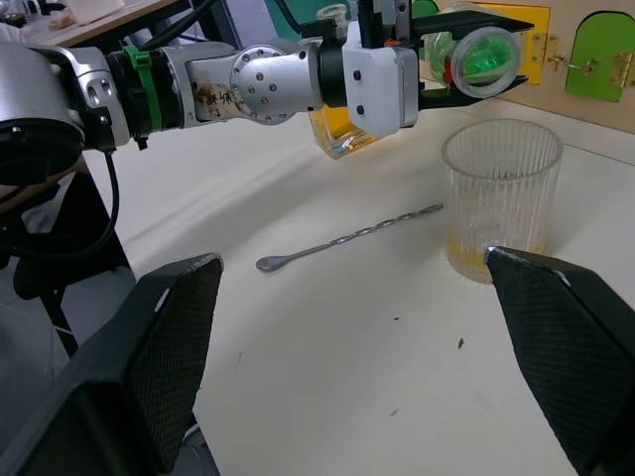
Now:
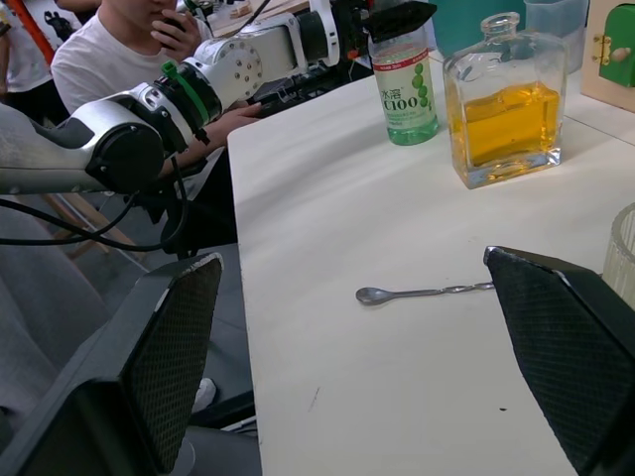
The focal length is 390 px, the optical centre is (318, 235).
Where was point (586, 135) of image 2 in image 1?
hidden
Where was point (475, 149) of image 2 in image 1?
[333, 125]
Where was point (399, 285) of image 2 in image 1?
[292, 248]
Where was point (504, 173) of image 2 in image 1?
[359, 141]
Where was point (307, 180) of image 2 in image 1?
[183, 179]
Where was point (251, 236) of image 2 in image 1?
[137, 239]
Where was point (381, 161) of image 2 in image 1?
[252, 149]
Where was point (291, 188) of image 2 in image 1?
[168, 188]
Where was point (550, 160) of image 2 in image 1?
hidden
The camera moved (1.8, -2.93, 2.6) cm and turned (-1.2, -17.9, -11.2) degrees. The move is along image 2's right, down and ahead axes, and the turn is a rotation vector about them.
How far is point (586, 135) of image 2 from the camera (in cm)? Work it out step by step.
In image 1: hidden, so can't triangulate
Estimated depth ≈ 39.1 cm
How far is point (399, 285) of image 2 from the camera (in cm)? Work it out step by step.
In image 1: (292, 248)
Lens distortion: small
Corrected for the turn = (292, 248) rotated by (1.2, 17.9, 11.2) degrees = (414, 247)
Disparity in y = 247 - 285 = -38 px
Pixels from centre = 247 - 235 = 12 px
Depth = (focal length · move down - pixels from centre · move ahead) / disparity = (390 · (-2.93) - 12 · 2.6) / (-38) = (-1142.7 - 31.2) / (-38) = -1173.9 / (-38) = 30.9 cm
